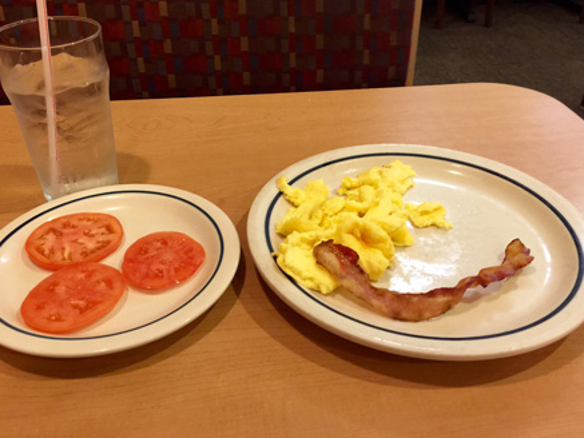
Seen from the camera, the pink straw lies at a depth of 68.0 cm.
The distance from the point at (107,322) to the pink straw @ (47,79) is 20.2 cm.
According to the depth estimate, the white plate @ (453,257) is 67.5 cm from the camera.
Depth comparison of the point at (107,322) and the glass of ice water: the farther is the glass of ice water.
